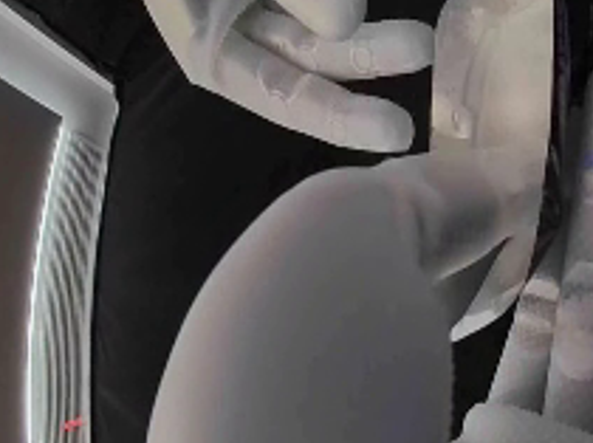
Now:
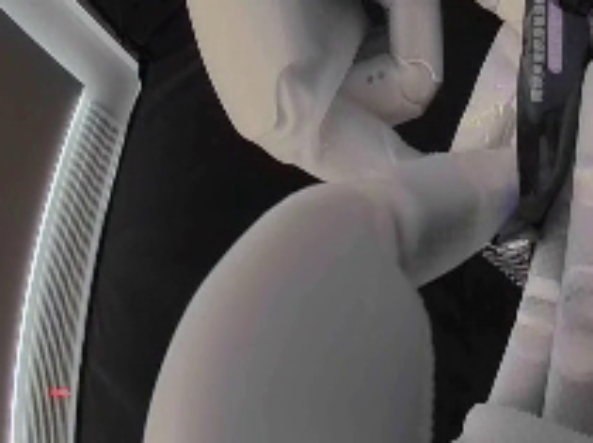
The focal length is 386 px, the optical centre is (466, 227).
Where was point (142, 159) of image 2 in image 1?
[126, 180]
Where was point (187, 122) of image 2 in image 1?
[166, 135]
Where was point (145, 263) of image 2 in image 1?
[139, 282]
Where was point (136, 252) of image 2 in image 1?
[130, 273]
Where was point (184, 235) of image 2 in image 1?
[174, 247]
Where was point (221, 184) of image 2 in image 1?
[203, 190]
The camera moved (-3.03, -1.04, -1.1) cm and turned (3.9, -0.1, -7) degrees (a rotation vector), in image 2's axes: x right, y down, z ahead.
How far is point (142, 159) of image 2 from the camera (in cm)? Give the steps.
Same point in image 1: (126, 180)
Lens distortion: too large to triangulate
Depth ≈ 96.2 cm
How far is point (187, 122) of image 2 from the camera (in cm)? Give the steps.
Same point in image 1: (166, 135)
Lens distortion: too large to triangulate
Depth ≈ 93.6 cm
